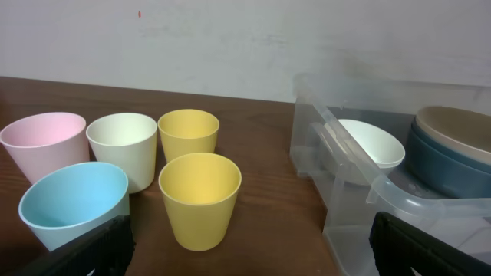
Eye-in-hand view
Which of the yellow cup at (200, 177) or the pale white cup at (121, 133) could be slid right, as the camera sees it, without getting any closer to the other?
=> the yellow cup
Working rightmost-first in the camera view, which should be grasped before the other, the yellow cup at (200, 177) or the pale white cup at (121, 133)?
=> the yellow cup
